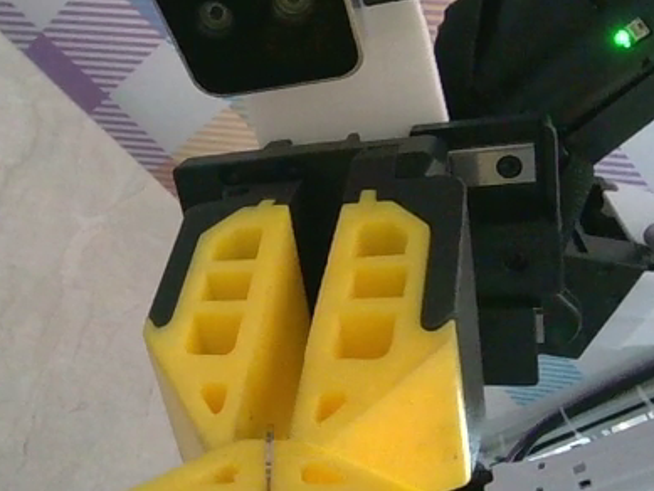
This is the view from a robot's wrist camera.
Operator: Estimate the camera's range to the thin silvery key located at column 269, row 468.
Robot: Somewhere near 8.0 cm.
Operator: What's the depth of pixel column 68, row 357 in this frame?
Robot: The camera is 42.8 cm from pixel column 68, row 357.
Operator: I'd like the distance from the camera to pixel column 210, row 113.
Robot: 66.2 cm from the camera.
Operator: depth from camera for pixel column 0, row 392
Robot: 37.4 cm, roughly.
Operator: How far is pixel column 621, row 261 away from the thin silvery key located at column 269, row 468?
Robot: Just about 21.9 cm.
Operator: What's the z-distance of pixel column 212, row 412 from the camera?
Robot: Approximately 11.1 cm.
